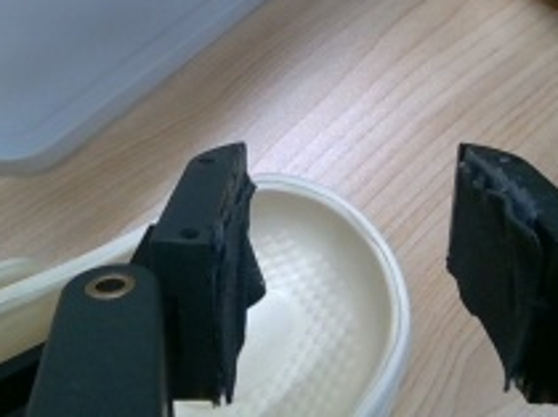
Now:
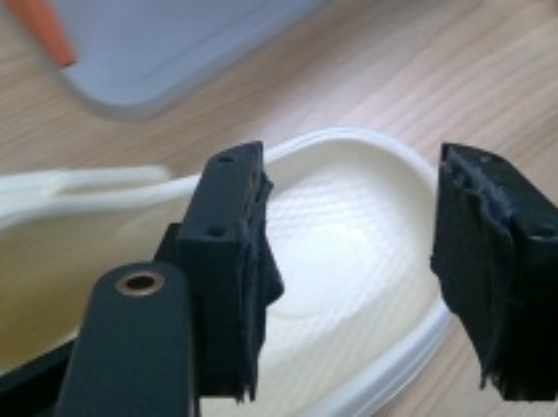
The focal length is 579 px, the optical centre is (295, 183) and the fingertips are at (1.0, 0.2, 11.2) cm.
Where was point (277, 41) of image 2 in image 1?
[197, 62]
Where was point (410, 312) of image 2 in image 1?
[351, 382]
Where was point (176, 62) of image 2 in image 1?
[77, 101]
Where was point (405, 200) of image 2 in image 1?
[336, 251]
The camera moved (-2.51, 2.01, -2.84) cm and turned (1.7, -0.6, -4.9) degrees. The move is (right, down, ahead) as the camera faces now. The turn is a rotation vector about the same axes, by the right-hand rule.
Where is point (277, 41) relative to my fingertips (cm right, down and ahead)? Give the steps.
In image 1: (197, 62)
Lens distortion: small
With the camera's turn undone = (197, 62) rotated by (-1.7, 0.6, 4.9) degrees = (214, 72)
Disparity in x = 214 - 277 = -63 px
Pixels from centre = 214 - 295 = -81 px
Depth = (focal length * move right - pixels from centre * move ahead) / disparity = (579 * (-2.51) - (-81) * (-2.84)) / (-63) = (-1453.29 - 230.04) / (-63) = -1683.33 / (-63) = 26.7 cm
Right of the camera = (x - centre x) * depth / focal length = (277 - 295) * 26.7 / 579 = -0.8 cm
Down from the camera = (y - centre y) * depth / focal length = (41 - 183) * 26.7 / 579 = -6.5 cm
Offset = (right, down, depth) - fingertips = (-0.8, -6.5, 26.7) - (1.0, 0.2, 11.2) = (-1.8, -6.7, 15.5) cm
Would closing now pinch that exact spot? no
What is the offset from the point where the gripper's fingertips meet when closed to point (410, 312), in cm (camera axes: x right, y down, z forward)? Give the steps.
In image 1: (351, 382)
Lens distortion: small
With the camera's turn undone = (351, 382) rotated by (-1.7, 0.6, 4.9) degrees = (340, 406)
Disparity in y = 406 - 312 = 94 px
Pixels from centre = 406 - 183 = 223 px
Depth = (focal length * move down - pixels from centre * move ahead) / disparity = (579 * 2.01 - 223 * (-2.84)) / 94 = (1163.79 - (-633.32)) / 94 = 1797.11 / 94 = 19.1 cm
Right of the camera = (x - centre x) * depth / focal length = (410 - 295) * 19.1 / 579 = 3.8 cm
Down from the camera = (y - centre y) * depth / focal length = (312 - 183) * 19.1 / 579 = 4.3 cm
Offset = (right, down, depth) - fingertips = (3.8, 4.3, 19.1) - (1.0, 0.2, 11.2) = (2.8, 4.1, 7.9) cm
Would closing now pinch that exact spot? no
